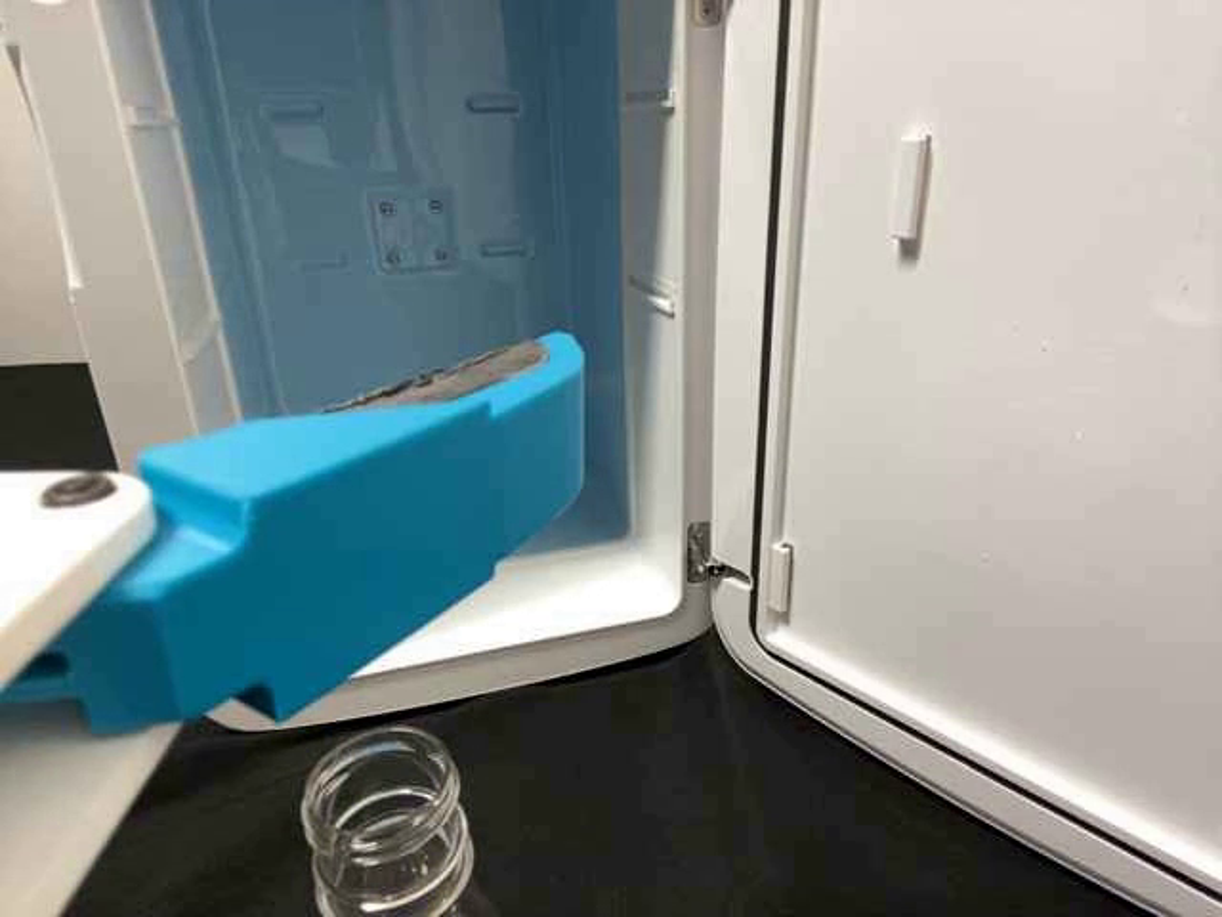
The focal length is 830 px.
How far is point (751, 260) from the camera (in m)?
0.351
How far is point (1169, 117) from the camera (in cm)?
23.0
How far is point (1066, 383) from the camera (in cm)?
26.9
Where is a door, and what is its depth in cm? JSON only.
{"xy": [993, 383], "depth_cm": 28.7}
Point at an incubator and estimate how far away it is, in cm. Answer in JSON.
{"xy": [421, 230], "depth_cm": 50.6}
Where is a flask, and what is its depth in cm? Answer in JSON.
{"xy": [386, 824], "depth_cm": 19.5}
